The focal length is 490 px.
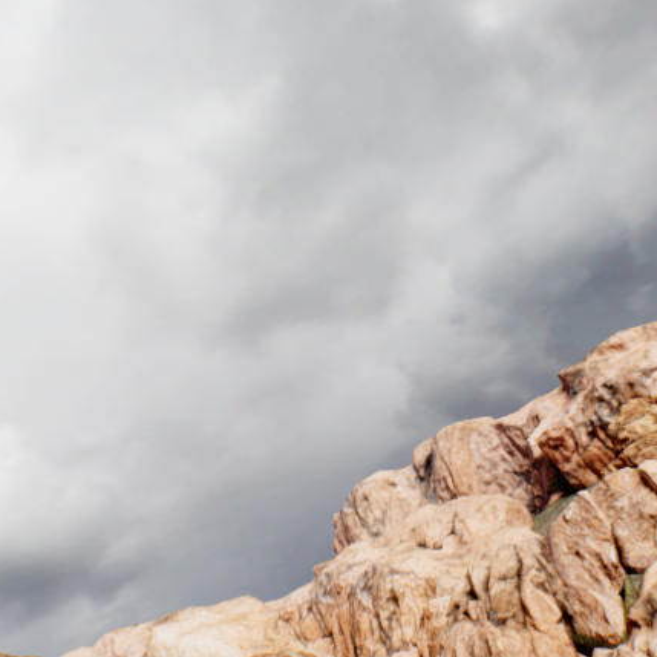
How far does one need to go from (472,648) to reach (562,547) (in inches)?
361

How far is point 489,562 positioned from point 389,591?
1851 inches

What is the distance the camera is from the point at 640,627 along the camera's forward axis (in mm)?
27229

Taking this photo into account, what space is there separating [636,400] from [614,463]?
5353mm

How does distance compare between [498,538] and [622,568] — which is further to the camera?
[498,538]

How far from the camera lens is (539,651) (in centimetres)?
3014

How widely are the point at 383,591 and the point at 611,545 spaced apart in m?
54.3

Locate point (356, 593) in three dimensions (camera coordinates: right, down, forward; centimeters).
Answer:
(533, 4248, 8130)

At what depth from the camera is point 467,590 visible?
1529 inches

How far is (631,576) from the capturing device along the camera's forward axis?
30.5 metres

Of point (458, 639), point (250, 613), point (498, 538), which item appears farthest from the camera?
point (498, 538)

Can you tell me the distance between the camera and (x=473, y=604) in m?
35.6

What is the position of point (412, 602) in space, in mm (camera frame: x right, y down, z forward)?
(13357, 40855, 74482)

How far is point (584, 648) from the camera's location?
29.7 m

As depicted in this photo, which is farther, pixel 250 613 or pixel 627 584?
pixel 250 613

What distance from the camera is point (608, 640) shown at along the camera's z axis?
2887 cm

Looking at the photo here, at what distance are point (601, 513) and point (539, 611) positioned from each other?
7.55 meters

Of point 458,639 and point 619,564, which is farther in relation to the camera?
point 458,639

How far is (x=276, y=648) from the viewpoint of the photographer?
63869mm

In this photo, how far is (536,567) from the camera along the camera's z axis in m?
33.2

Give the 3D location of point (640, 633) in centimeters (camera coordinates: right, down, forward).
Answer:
(1816, 1751, 2704)

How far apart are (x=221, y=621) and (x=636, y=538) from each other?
55012 millimetres

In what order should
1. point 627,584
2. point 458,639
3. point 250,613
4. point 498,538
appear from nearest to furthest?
point 627,584 → point 458,639 → point 250,613 → point 498,538
